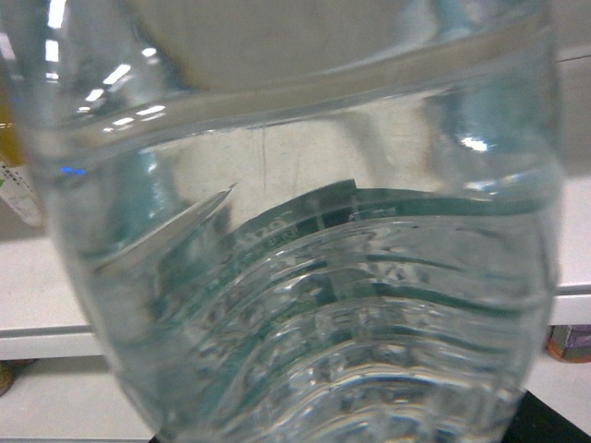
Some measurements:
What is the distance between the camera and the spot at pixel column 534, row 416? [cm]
7.0 centimeters
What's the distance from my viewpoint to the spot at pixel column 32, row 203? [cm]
45.2 centimeters
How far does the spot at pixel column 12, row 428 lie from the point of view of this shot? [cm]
62.8 centimeters
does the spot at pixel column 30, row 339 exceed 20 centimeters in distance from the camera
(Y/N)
Y
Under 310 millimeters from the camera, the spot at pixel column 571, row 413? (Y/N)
N
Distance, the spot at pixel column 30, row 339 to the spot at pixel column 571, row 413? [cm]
62.0 centimeters
